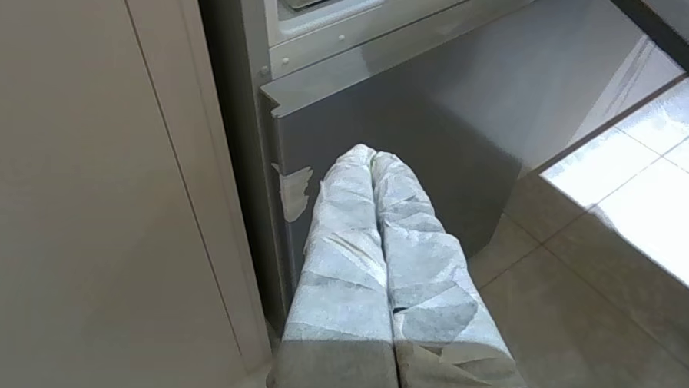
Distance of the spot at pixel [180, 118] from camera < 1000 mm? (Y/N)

Y

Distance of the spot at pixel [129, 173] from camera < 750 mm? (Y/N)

Y

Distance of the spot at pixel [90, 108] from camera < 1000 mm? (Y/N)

Y

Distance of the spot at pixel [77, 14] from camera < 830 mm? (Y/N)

Y

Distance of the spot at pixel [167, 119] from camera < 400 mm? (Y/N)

N

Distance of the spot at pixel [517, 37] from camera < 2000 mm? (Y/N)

Y

